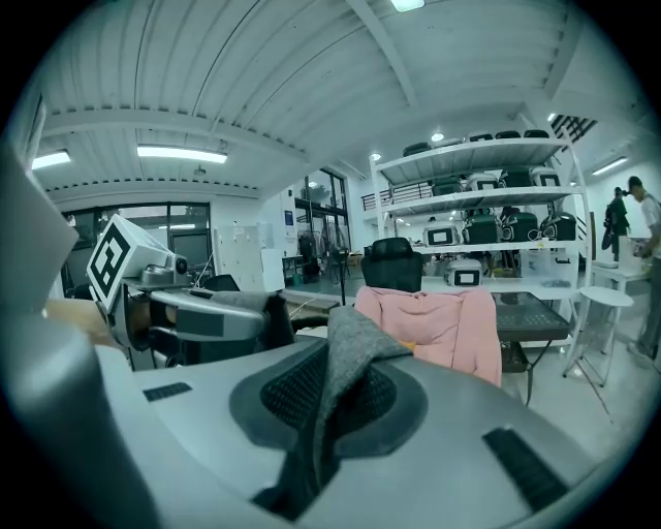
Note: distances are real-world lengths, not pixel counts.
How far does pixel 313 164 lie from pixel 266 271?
2511 mm

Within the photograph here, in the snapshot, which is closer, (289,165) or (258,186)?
(289,165)

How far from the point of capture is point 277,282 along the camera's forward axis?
146.38 inches

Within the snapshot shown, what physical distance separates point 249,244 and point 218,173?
166.0 centimetres

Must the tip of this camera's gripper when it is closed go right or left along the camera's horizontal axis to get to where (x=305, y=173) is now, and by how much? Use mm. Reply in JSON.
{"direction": "left", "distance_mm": 539}

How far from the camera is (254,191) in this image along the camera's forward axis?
11.952ft

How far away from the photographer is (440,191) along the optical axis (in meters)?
1.243

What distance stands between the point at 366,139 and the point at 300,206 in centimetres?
372.9

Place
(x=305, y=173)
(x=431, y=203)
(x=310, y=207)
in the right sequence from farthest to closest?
(x=310, y=207) → (x=305, y=173) → (x=431, y=203)

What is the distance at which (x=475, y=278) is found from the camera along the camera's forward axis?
110.9 cm

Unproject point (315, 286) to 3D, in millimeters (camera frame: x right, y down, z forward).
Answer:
(-433, 574, 3863)

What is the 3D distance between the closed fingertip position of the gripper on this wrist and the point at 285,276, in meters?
4.218

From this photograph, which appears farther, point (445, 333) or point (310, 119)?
point (310, 119)

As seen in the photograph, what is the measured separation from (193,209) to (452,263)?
193.15 inches

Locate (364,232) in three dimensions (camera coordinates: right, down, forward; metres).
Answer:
(1.425, -1.409, 6.990)

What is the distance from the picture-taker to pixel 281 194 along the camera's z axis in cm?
438.2

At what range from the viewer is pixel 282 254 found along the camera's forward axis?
4.365 meters

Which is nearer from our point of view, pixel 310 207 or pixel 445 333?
pixel 445 333

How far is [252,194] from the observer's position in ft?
11.877

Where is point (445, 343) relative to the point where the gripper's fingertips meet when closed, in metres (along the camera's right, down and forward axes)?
(0.497, 0.294, 0.443)

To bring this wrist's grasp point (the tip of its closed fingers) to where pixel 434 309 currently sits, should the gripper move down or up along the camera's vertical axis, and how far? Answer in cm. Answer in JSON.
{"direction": "down", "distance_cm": 15.1}

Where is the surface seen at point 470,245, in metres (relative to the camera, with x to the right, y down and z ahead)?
(1.103, -0.148, 1.013)

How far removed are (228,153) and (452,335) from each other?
3.470 metres

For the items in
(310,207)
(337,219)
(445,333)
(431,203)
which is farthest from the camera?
(337,219)

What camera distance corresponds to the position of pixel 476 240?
1.062m

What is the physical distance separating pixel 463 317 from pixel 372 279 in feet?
2.637

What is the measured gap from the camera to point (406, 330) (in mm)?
657
